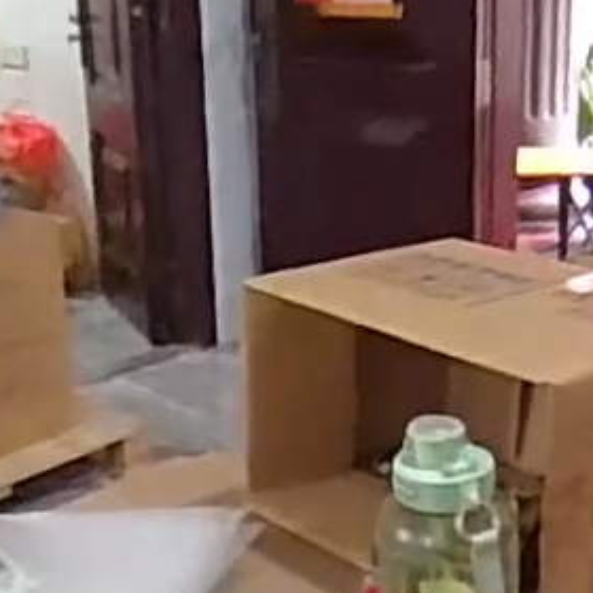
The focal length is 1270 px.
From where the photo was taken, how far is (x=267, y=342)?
113.7cm

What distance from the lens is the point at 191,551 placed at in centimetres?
108.4

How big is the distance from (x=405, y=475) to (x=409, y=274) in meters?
0.31

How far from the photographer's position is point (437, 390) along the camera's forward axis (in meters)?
1.30

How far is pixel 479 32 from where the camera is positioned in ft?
9.34

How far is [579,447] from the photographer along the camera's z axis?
0.91 m

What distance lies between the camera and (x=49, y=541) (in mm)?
1094

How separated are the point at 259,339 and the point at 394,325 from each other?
0.507ft

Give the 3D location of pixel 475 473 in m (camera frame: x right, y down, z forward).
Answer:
(0.122, 0.121, 0.852)

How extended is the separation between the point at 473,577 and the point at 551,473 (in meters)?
0.11

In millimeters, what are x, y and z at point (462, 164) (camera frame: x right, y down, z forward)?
(388, -306, 2941)

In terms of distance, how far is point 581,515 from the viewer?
936 mm

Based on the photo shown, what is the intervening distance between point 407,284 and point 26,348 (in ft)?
5.16

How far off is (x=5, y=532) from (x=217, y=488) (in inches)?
8.94

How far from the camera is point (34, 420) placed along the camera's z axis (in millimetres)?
2536

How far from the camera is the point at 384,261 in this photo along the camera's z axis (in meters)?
1.19

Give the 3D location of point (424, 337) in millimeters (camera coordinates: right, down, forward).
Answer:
(104, 33, 1013)
